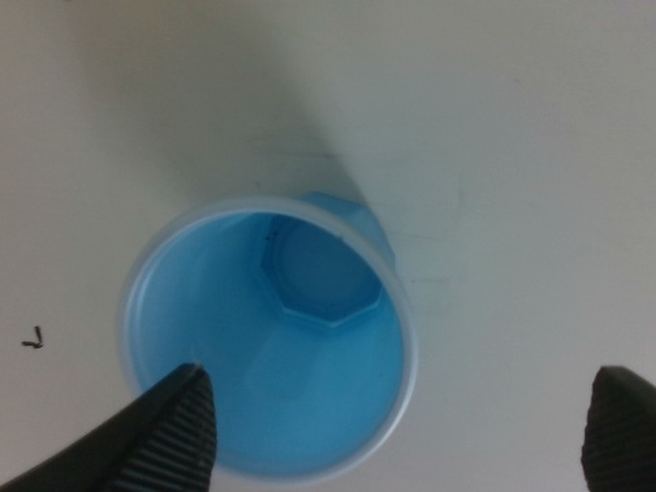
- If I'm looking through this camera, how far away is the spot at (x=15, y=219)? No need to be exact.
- Approx. 23 cm.
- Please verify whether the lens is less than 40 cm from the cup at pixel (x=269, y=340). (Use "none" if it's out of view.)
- Yes.
